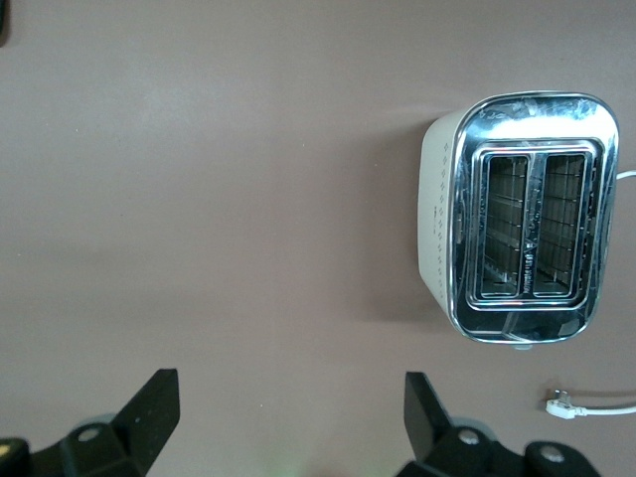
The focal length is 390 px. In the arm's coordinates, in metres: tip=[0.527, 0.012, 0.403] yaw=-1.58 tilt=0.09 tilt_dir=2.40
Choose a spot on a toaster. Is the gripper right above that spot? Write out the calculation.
Toaster: pixel (515, 198)
Going straight down, the gripper lands at: (327, 229)
Gap right in the picture ≈ 0.199 m
Gap up in the picture ≈ 0.057 m
Picture right, in the arm's axes = (cos(yaw), sin(yaw)) = (cos(-1.58), sin(-1.58)) = (-0.009, -1.000)
Picture up, in the arm's axes = (-sin(yaw), cos(yaw)) = (1.000, -0.009)
Move = gap right * picture right + gap up * picture up = 0.199 * (-0.009, -1.000) + 0.057 * (1.000, -0.009) = (0.055, -0.200) m
Target = tip + move = (0.527, 0.012) + (0.055, -0.200) = (0.582, -0.188) m
Distance to move = sqrt(0.055^2 + (-0.200)^2) = 0.207 m
Lined up (within 0.02 m)? 0.207 >= 0.02, so no
